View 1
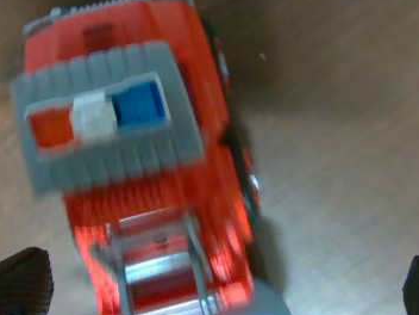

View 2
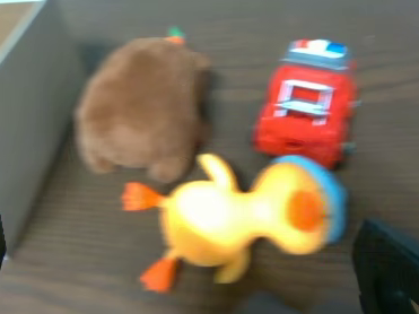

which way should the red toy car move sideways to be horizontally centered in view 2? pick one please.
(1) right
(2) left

2

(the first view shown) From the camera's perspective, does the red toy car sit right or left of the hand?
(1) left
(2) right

1

